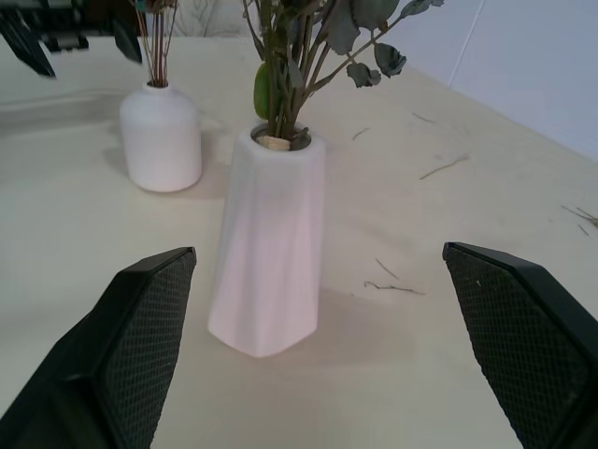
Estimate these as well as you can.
> I need to know which is nearer the camera, the point at (x=154, y=177) or the point at (x=537, y=309).
point at (x=537, y=309)
> Of the point at (x=98, y=324) and the point at (x=457, y=41), which is a longer way from the camera?
point at (x=457, y=41)
> Looking at this photo, what's the depth of the point at (x=166, y=324)? [centimetres] Number only.
8
> Give the 3D distance separating the point at (x=98, y=324) and the point at (x=537, y=309). [centimetres] Number only.
8
> Which one is closer up, the point at (x=248, y=319) or the point at (x=590, y=156)?
point at (x=248, y=319)
> Roughly how far is the point at (x=248, y=319) from the point at (x=457, y=41) in the actual scene? [centimetres] Number only.
73
